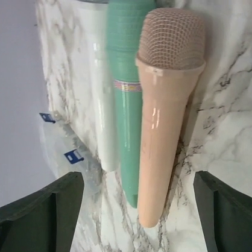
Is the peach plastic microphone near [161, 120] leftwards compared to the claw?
nope
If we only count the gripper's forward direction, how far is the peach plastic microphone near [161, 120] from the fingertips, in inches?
about 2.2 in
